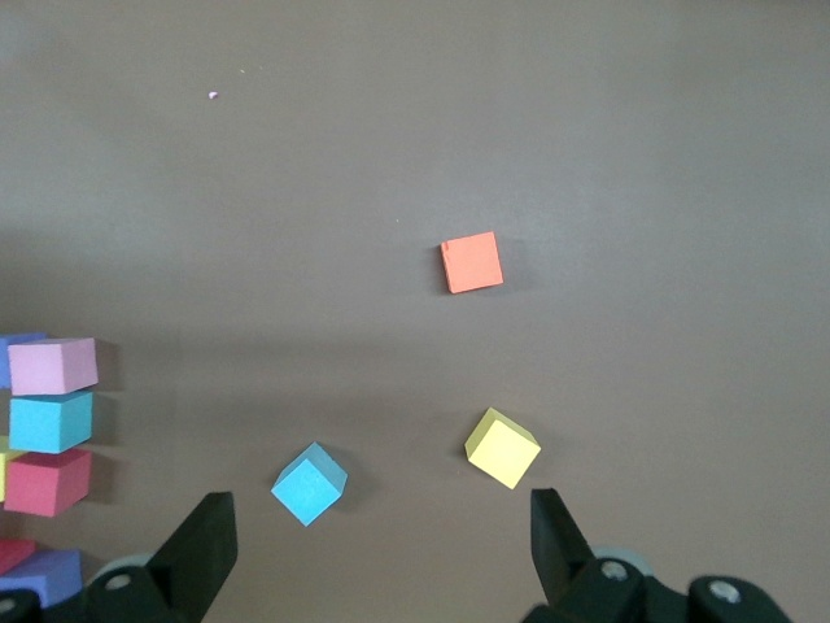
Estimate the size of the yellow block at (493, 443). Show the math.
Physical span ≈ 7.5 cm
Edges: (474, 430), (528, 466)
Span in pixels = sqrt((528 - 474)^2 + (466 - 430)^2) = 65 px
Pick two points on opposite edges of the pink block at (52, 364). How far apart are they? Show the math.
Physical span ≈ 6.3 cm
Edges: (51, 339), (55, 393)
Span in pixels = sqrt((55 - 51)^2 + (393 - 339)^2) = 54 px
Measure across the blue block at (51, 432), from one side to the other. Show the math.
Physical span ≈ 6.7 cm
Edges: (51, 396), (51, 453)
Span in pixels = 453 - 396 = 57 px
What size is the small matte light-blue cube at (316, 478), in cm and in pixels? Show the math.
Physical span ≈ 7.6 cm
Edges: (287, 508), (334, 461)
Span in pixels = sqrt((334 - 287)^2 + (508 - 461)^2) = 66 px
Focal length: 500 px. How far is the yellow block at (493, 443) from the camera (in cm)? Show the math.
Distance from the camera = focal length * physical span / span in pixels = 500 * 7.5 / 65 = 57.7 cm
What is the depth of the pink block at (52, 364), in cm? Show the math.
Distance from the camera = focal length * physical span / span in pixels = 500 * 6.3 / 54 = 58.3 cm
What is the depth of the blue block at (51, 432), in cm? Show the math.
Distance from the camera = focal length * physical span / span in pixels = 500 * 6.7 / 57 = 58.8 cm
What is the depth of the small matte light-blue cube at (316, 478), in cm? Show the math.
Distance from the camera = focal length * physical span / span in pixels = 500 * 7.6 / 66 = 57.6 cm
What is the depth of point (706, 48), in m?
0.604
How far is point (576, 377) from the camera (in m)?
0.635
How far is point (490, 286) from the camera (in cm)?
56.6
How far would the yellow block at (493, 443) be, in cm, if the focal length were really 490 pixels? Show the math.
Distance from the camera = focal length * physical span / span in pixels = 490 * 7.5 / 65 = 56.5 cm
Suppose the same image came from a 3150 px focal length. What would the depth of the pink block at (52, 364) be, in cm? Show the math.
Distance from the camera = focal length * physical span / span in pixels = 3150 * 6.3 / 54 = 367.5 cm
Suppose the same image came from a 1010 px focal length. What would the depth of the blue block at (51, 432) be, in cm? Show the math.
Distance from the camera = focal length * physical span / span in pixels = 1010 * 6.7 / 57 = 118.7 cm
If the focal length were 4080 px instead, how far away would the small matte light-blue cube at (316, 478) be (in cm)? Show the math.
Distance from the camera = focal length * physical span / span in pixels = 4080 * 7.6 / 66 = 469.8 cm
